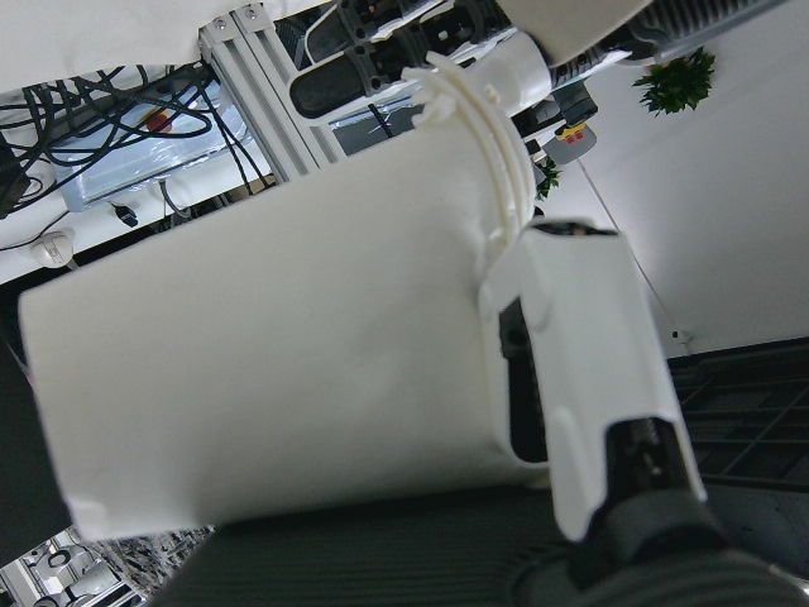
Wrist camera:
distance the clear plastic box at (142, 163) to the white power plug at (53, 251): 27.1 centimetres
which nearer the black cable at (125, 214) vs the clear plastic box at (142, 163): the clear plastic box
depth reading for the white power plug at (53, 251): 96.1 centimetres
